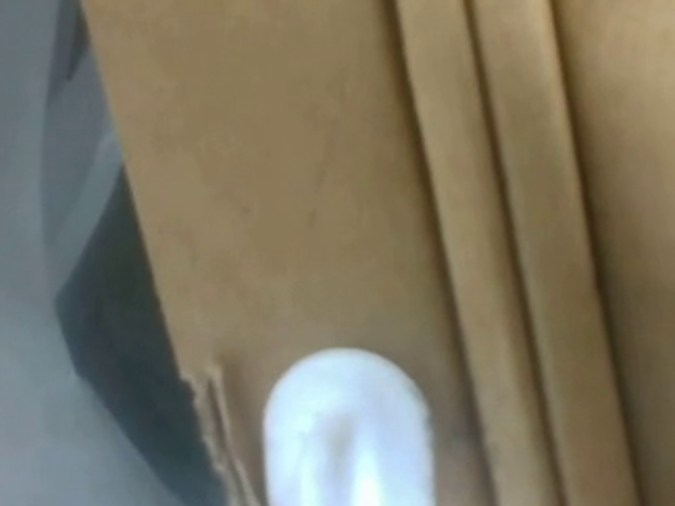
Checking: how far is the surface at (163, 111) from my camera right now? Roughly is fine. 0.12 m
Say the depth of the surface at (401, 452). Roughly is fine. 0.12 m
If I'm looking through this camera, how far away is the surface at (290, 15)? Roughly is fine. 0.12 m
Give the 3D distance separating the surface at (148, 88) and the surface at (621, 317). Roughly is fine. 0.05 m
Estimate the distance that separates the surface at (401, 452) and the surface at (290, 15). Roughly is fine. 0.04 m
